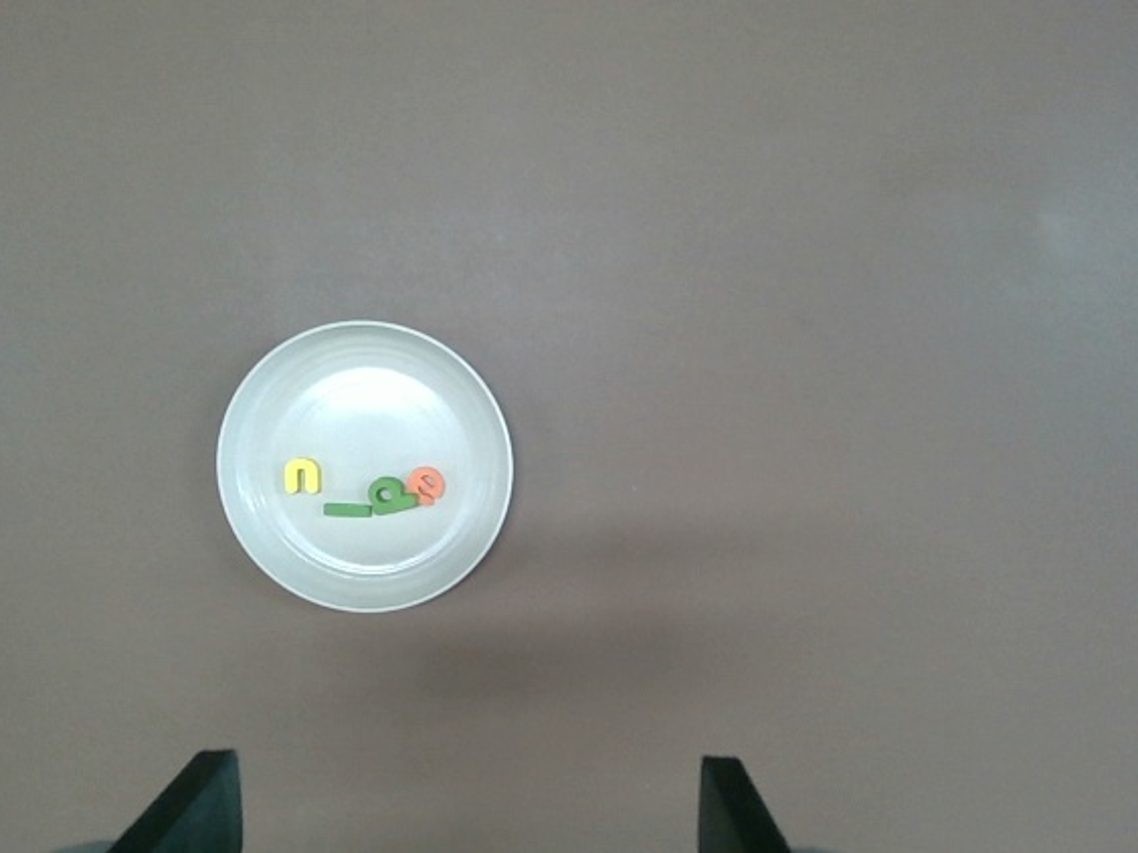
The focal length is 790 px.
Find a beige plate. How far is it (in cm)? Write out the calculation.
Location: (360, 403)
Edge pixels: (217, 466), (512, 466)
Span in the image = 512 − 217 = 295 px
True span ≈ 19.8 cm
Distance from the camera = focal length × true span / span in the image = 790 × 19.8 / 295 = 53.0 cm
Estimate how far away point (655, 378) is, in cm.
55.5
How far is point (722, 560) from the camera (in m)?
0.572
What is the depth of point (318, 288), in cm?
53.7
